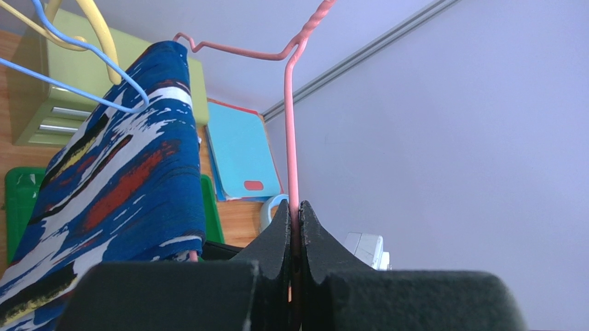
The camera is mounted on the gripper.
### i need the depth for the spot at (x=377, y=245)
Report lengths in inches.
The depth is 7.6 inches.

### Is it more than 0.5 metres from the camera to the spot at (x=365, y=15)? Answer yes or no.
Yes.

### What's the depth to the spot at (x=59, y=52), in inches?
Close to 16.8 inches.

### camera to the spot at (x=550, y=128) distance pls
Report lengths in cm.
Around 68.2 centimetres.

